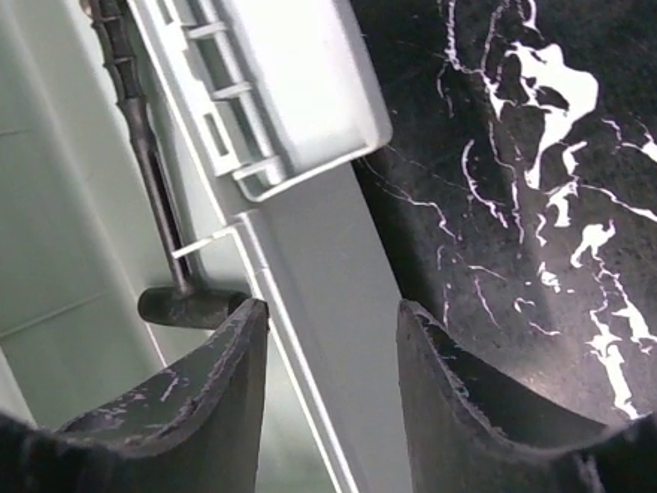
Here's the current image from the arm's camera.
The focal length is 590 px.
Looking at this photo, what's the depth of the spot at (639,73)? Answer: The depth is 21.1 centimetres.
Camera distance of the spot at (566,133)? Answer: Maybe 22.9 centimetres.
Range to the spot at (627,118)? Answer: The depth is 21.7 centimetres.
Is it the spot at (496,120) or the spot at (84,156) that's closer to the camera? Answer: It's the spot at (496,120).
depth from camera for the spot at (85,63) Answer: Depth: 34.4 centimetres.
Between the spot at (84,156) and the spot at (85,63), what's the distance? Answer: I'd say 5.6 centimetres.
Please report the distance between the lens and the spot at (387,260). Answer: 27.0 centimetres from the camera.
